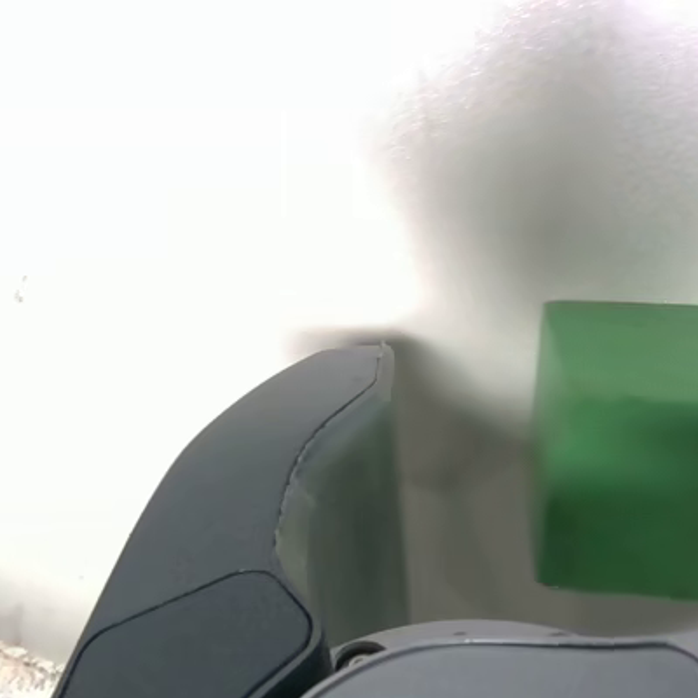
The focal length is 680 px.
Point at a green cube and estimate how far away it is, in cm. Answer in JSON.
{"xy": [681, 459], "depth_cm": 10.5}
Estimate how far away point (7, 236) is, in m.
0.150
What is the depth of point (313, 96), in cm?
12.6
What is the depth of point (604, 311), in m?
0.132
